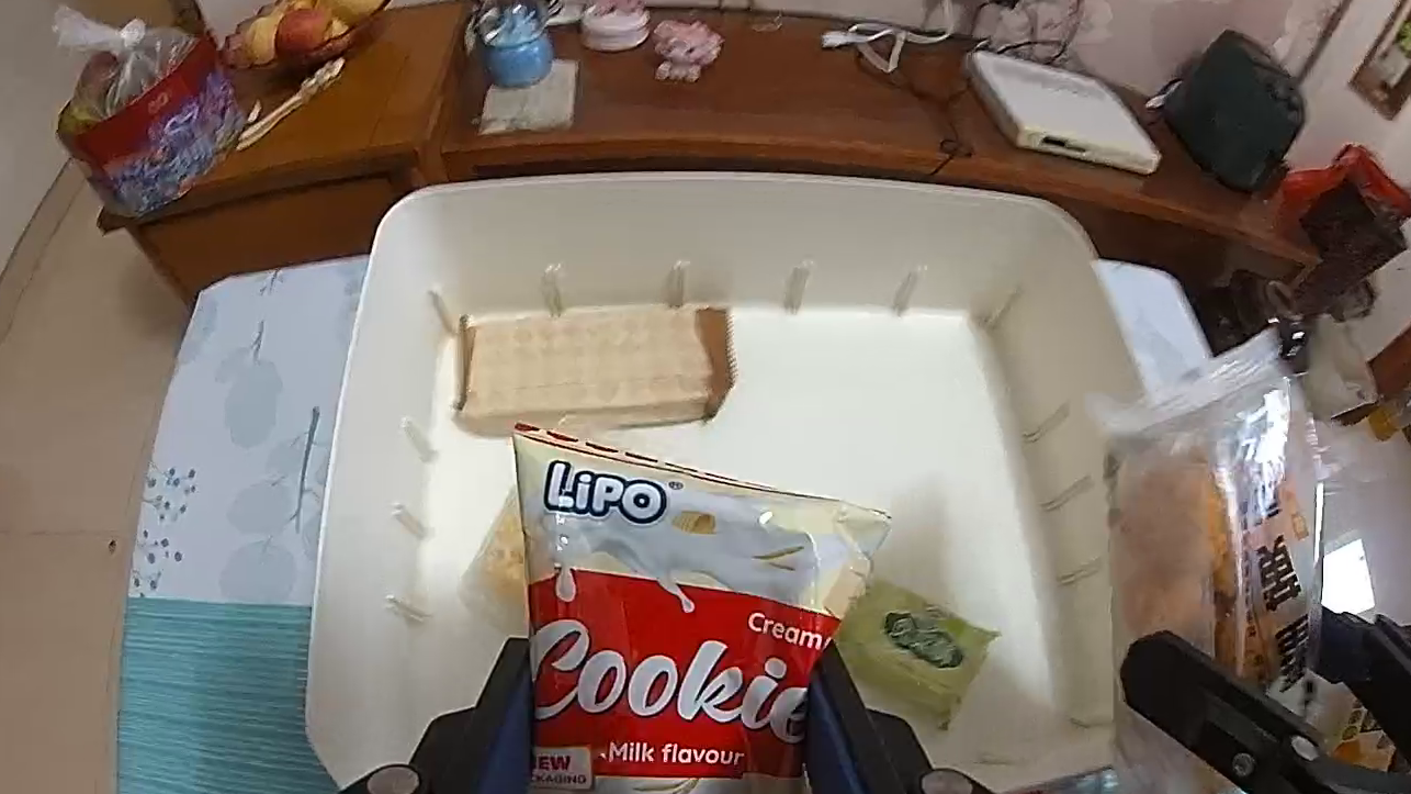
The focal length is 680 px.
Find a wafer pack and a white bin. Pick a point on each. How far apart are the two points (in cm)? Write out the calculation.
Wafer pack: at (593, 369), depth ≈ 30.4 cm
White bin: at (729, 199), depth ≈ 26.9 cm
Gap in the image plane ≈ 9.1 cm
Depth gap = 30.4 - 26.9 = 3.5 cm
Straight-line distance = sqrt(gap in the image plane^2 + depth gap^2) = sqrt(9.1^2 + 3.5^2) = 9.7 cm
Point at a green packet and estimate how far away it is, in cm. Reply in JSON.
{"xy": [916, 642], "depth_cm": 25.4}
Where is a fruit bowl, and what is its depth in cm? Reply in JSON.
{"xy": [313, 18], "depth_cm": 62.5}
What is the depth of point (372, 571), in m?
0.229
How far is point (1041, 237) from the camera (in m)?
0.274
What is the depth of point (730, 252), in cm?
29.8
